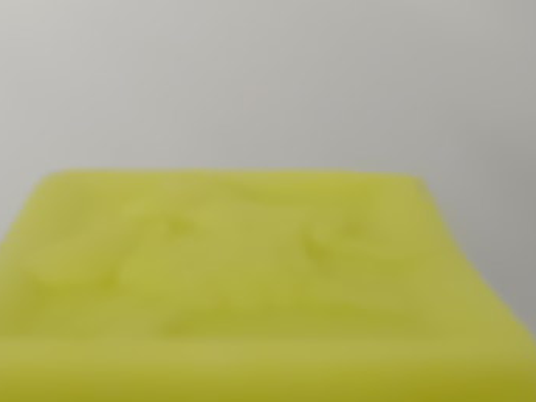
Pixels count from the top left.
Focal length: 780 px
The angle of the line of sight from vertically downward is 19°.
